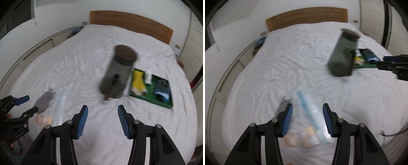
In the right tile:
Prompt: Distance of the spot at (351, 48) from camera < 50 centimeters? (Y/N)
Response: Y

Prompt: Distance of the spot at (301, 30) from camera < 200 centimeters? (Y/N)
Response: Y

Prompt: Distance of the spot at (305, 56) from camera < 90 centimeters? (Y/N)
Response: Y

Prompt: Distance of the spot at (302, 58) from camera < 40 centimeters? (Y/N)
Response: N

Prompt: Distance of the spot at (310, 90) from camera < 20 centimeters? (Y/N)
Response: N

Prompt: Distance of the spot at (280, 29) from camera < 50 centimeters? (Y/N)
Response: N

